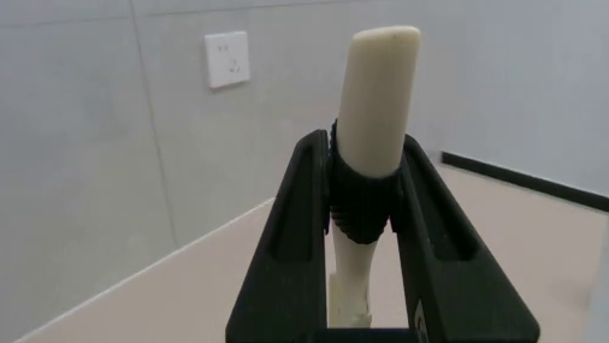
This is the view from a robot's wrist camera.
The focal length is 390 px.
1. What's the depth of point <401, 318> in this frame?
0.582 m
2. distance from camera to point <175, 200>?
0.696 m
3. depth of point <384, 250>
0.738 m
